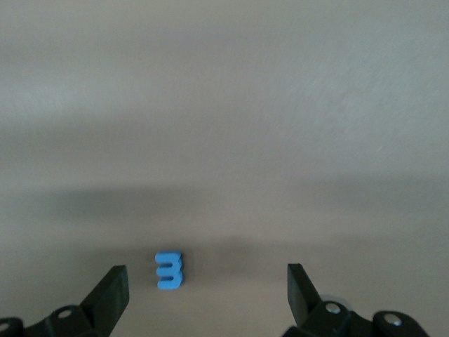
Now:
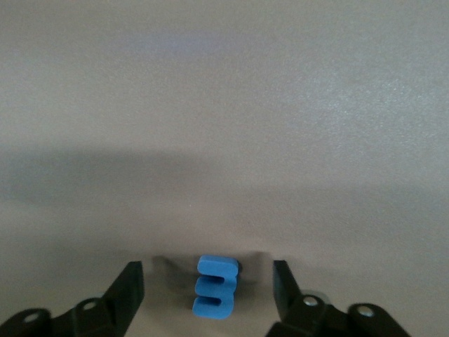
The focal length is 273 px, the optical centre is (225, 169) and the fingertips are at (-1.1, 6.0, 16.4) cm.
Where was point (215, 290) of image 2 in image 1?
[168, 271]
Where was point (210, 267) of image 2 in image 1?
[163, 258]
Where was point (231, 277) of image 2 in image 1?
[177, 262]
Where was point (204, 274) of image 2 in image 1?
[160, 262]
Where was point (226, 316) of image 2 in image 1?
[177, 286]
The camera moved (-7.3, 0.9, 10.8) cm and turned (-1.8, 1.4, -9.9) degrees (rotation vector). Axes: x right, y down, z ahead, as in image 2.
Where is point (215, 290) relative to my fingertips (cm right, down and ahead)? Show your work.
Same point in image 1: (168, 271)
Lens distortion: small
Without the rotation = (168, 271) rotated by (1.8, -1.4, 9.9) degrees = (146, 250)
Parallax in x = 146 - 215 = -69 px
Pixels from centre = 146 - 225 = -79 px
Depth = (focal length * move right - pixels from centre * move ahead) / parallax = (273 * (-7.3) - (-79) * 10.8) / (-69) = (-1992.9 - (-853.2)) / (-69) = -1139.7 / (-69) = 16.5 cm
Right of the camera = (x - centre x) * depth / focal length = (215 - 225) * 16.5 / 273 = -0.6 cm
Down from the camera = (y - centre y) * depth / focal length = (290 - 169) * 16.5 / 273 = 7.3 cm
Offset = (right, down, depth) - fingertips = (-0.6, 7.3, 16.5) - (-1.1, 6.0, 16.4) = (0.5, 1.3, 0.1) cm
Between the fingers? maybe
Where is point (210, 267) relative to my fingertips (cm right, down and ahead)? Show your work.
Same point in image 1: (163, 258)
Lens distortion: small
Without the rotation = (163, 258) rotated by (1.8, -1.4, 9.9) degrees = (143, 237)
Parallax in x = 143 - 210 = -67 px
Pixels from centre = 143 - 225 = -82 px
Depth = (focal length * move right - pixels from centre * move ahead) / parallax = (273 * (-7.3) - (-82) * 10.8) / (-67) = (-1992.9 - (-885.6)) / (-67) = -1107.3 / (-67) = 16.5 cm
Right of the camera = (x - centre x) * depth / focal length = (210 - 225) * 16.5 / 273 = -0.9 cm
Down from the camera = (y - centre y) * depth / focal length = (267 - 169) * 16.5 / 273 = 5.9 cm
Offset = (right, down, depth) - fingertips = (-0.9, 5.9, 16.5) - (-1.1, 6.0, 16.4) = (0.2, -0.1, 0.1) cm
Between the fingers? yes
